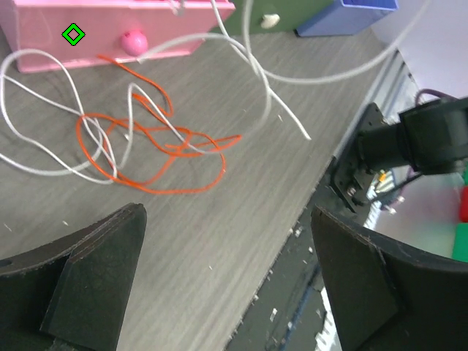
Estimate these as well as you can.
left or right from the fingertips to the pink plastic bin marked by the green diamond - left
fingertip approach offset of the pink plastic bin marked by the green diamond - 105 mm
